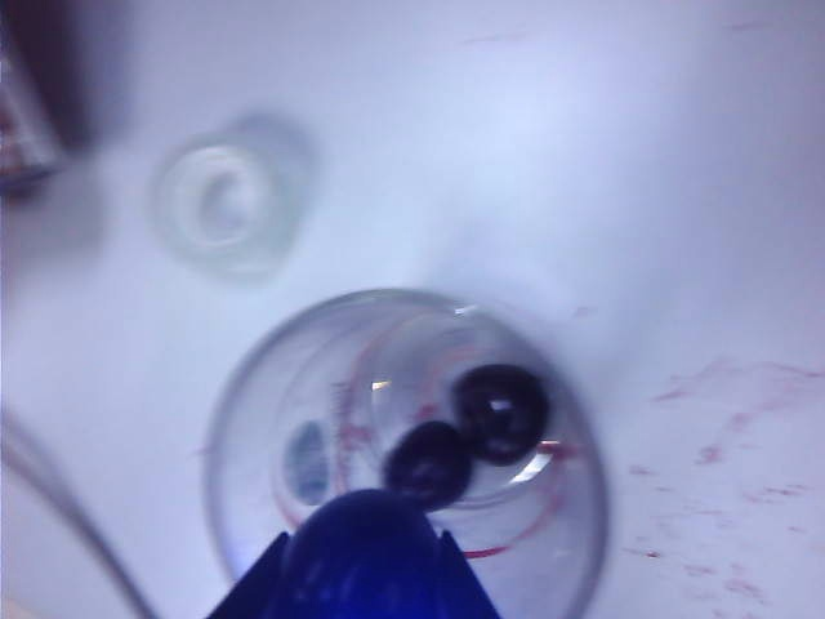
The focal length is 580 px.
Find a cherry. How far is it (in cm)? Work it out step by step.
Pixel: (499, 400)
Edge pixels: (494, 365), (513, 462)
Size in pixels = √((513 − 494)² + (462 − 365)²) = 99 px
Real size ≈ 3.1 cm
Distance from the camera = focal length × real size ÷ size in pixels = 580 × 3.1 ÷ 99 = 18.2 cm
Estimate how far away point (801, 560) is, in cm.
18.0
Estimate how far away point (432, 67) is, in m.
0.197
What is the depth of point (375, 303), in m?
0.205
